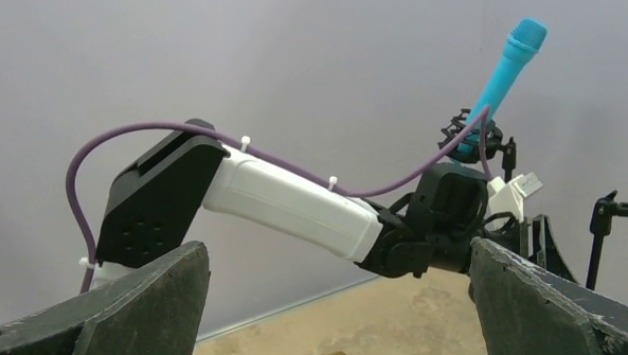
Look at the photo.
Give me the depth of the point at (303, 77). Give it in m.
0.763 metres.
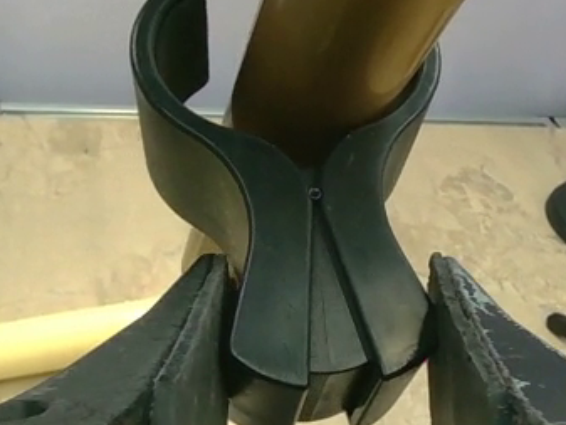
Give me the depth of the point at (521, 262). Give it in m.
0.609 metres.
